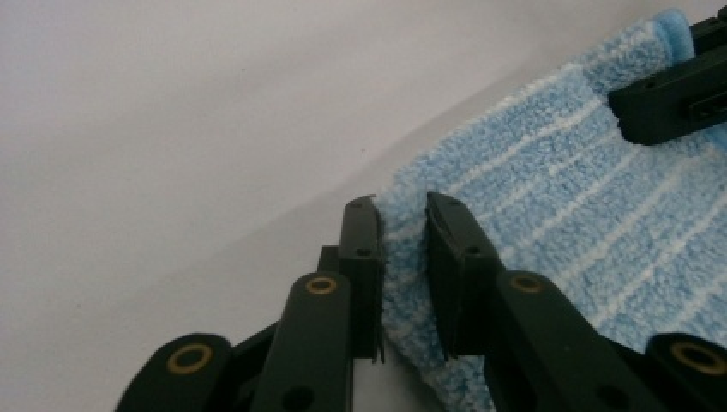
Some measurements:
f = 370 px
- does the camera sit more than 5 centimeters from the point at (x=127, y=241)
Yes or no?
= yes
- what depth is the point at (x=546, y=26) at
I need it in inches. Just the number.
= 7.1
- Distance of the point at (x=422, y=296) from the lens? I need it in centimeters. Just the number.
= 9.0
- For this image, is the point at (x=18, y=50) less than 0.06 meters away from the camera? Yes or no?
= no
